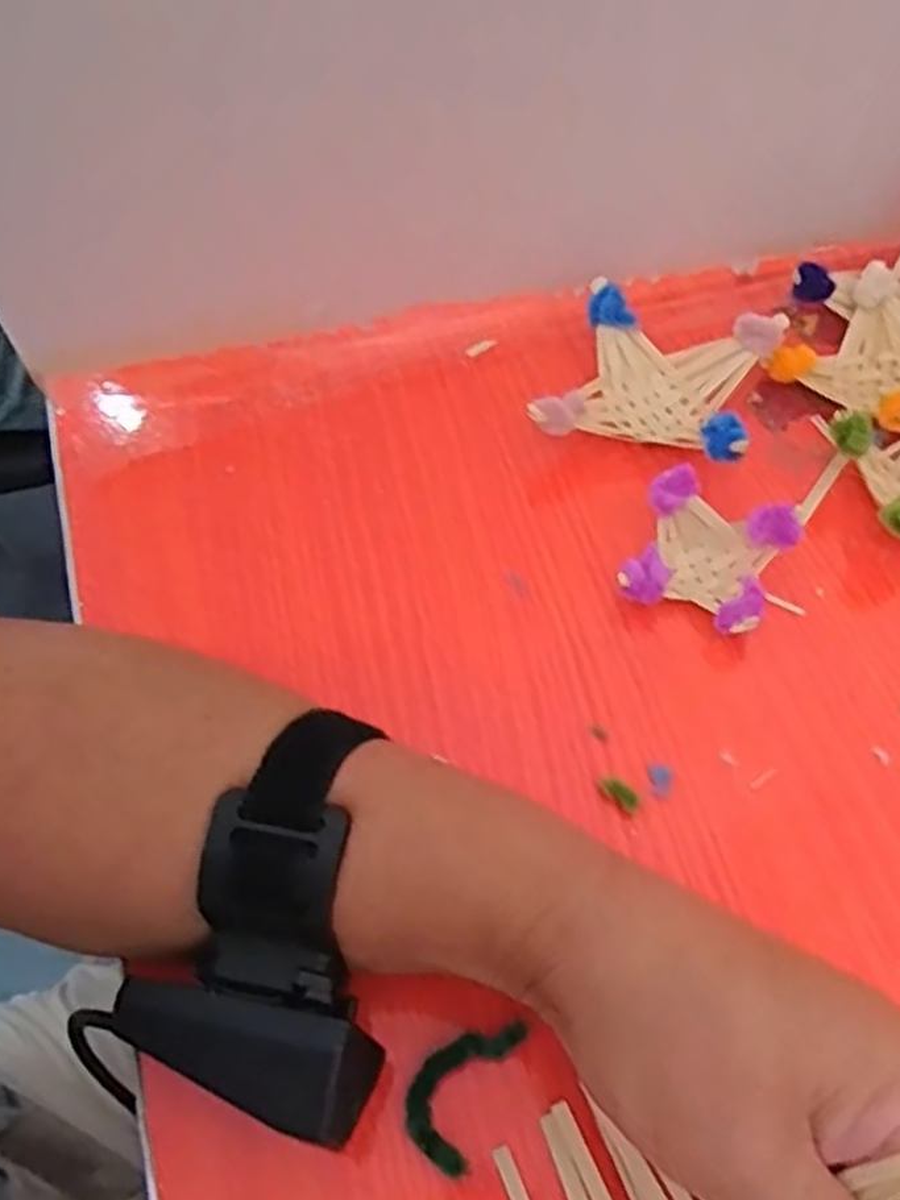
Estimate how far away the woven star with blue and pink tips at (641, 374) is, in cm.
38.3
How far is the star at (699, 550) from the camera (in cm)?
34.4
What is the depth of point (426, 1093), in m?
0.263
